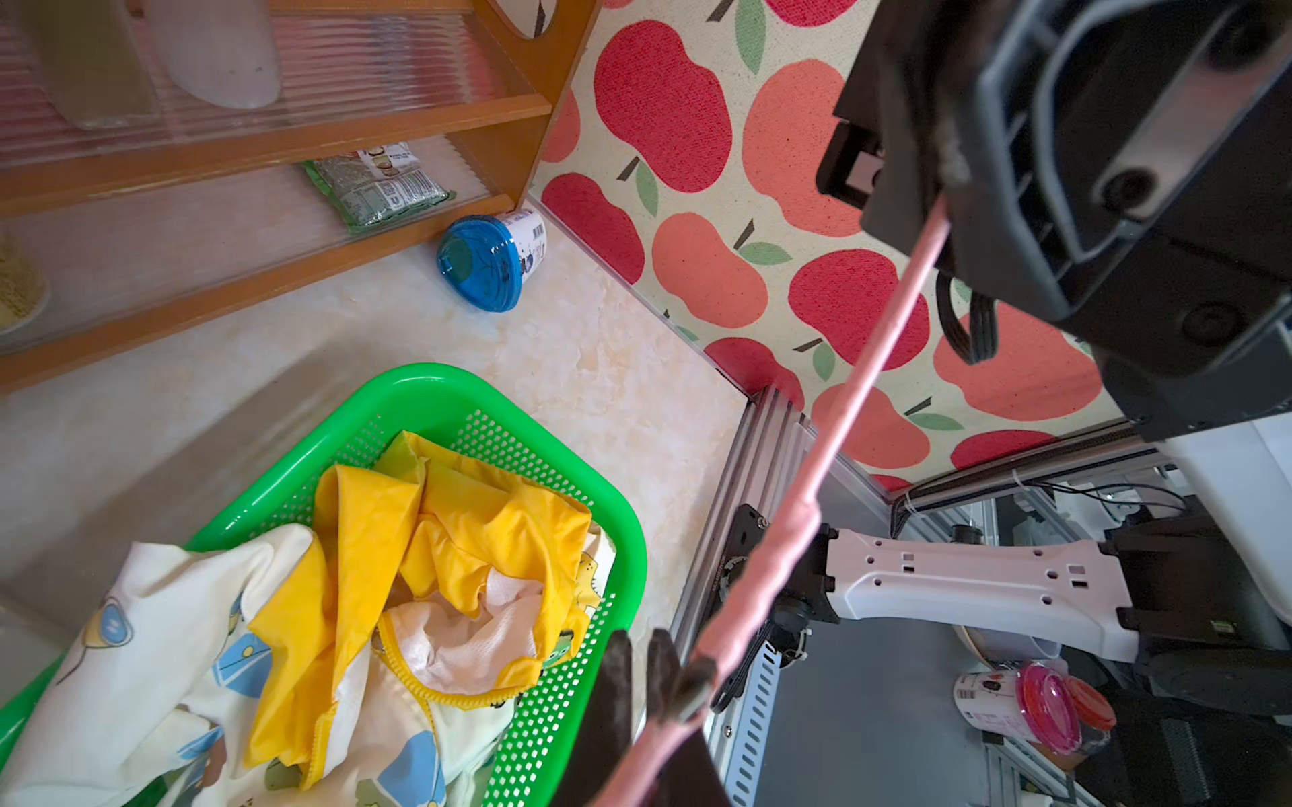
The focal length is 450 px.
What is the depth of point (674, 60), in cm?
49.6
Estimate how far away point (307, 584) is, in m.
0.275
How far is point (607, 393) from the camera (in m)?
0.559
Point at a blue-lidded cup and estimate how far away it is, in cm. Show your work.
Position in the image: (489, 261)
Edges: (438, 270), (544, 257)
Size in pixels = sqrt((544 - 438)^2 + (270 - 257)^2) = 107 px
Actual size: about 11.6 cm
Depth = focal length * actual size / size in pixels = 450 * 11.6 / 107 = 48.8 cm
